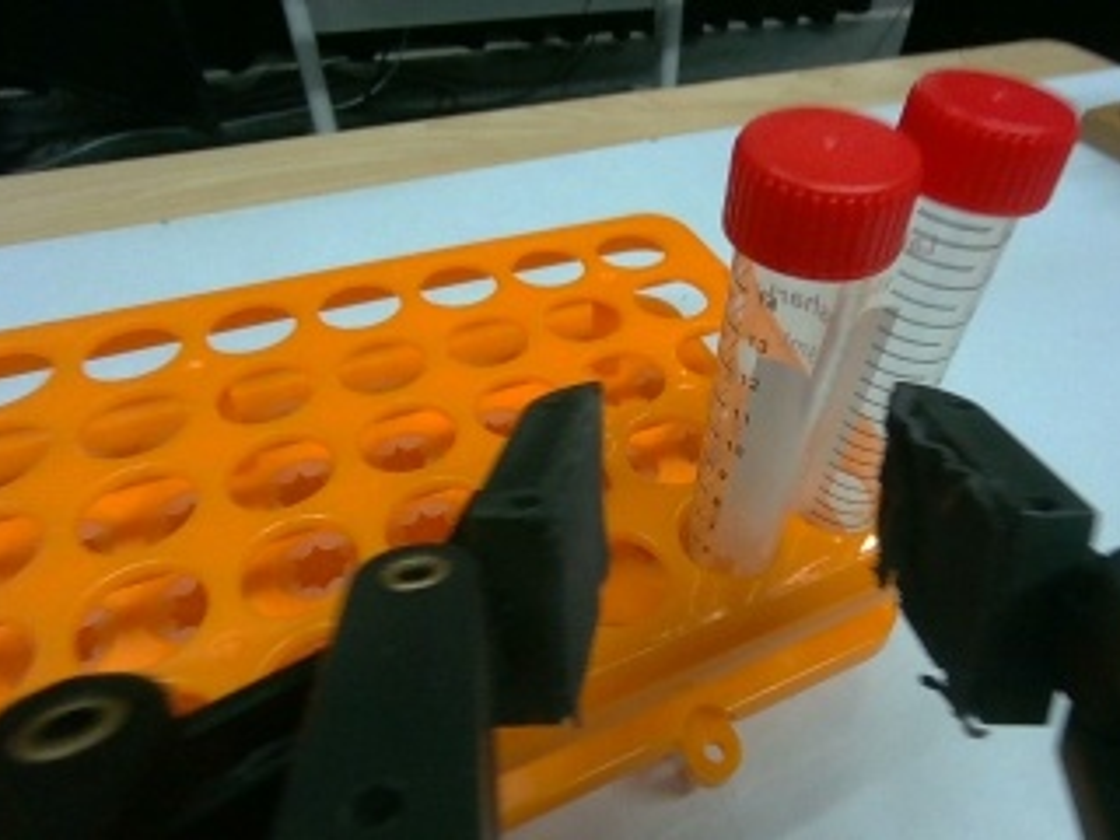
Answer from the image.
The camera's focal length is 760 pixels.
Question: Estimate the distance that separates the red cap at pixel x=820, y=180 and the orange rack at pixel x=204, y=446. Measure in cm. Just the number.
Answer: 12.2

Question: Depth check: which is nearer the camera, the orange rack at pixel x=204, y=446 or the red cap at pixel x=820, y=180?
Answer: red cap

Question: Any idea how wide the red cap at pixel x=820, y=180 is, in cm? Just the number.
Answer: 1.9

